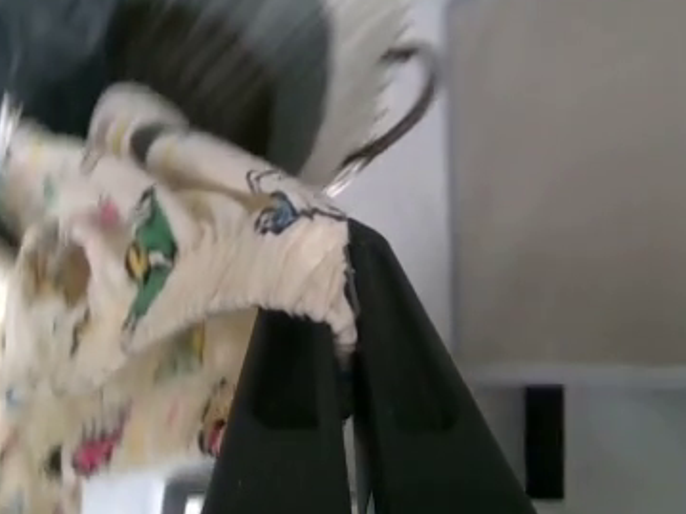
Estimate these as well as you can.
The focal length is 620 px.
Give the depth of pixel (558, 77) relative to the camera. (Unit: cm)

Approximately 113.5 centimetres

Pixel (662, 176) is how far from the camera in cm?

Approximately 98.4 centimetres

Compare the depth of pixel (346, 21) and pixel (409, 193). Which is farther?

Pixel (409, 193)

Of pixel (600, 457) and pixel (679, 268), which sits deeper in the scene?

Pixel (600, 457)

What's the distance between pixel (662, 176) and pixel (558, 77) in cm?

Approximately 26.9 centimetres

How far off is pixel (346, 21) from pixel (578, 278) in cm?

Approximately 59.2 centimetres

